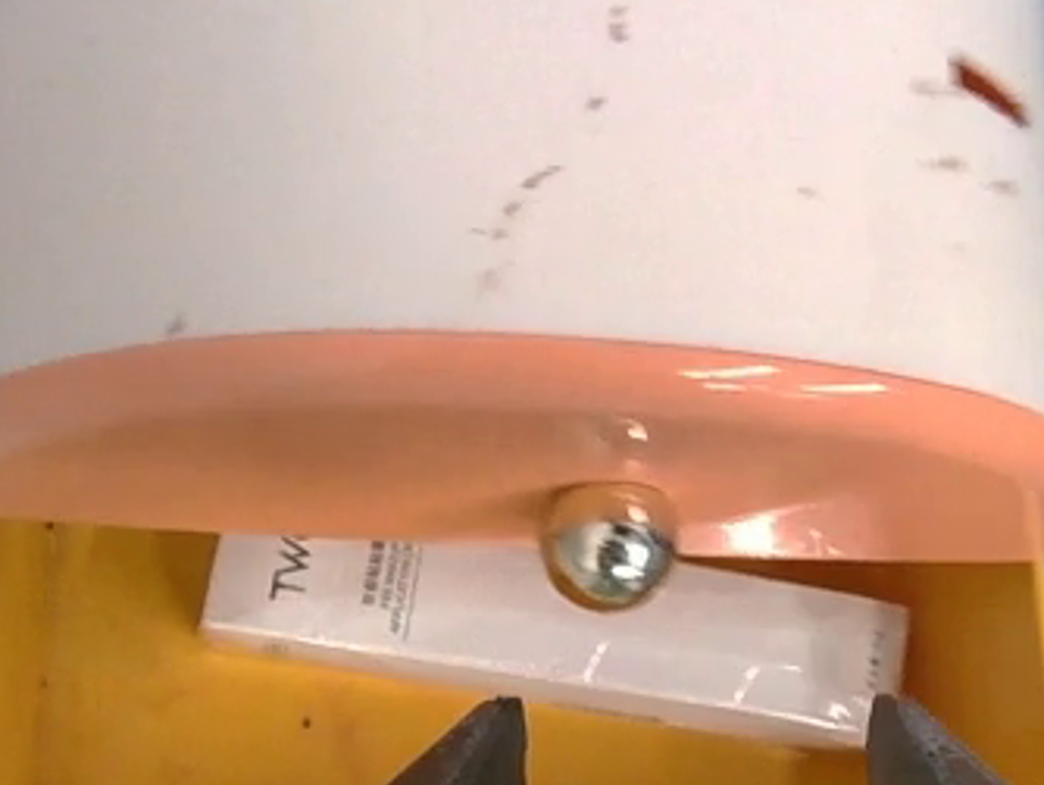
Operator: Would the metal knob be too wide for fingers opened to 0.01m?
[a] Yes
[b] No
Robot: [a]
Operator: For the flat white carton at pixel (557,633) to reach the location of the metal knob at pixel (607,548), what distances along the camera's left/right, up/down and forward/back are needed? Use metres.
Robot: Right 0.018m / up 0.018m / back 0.082m
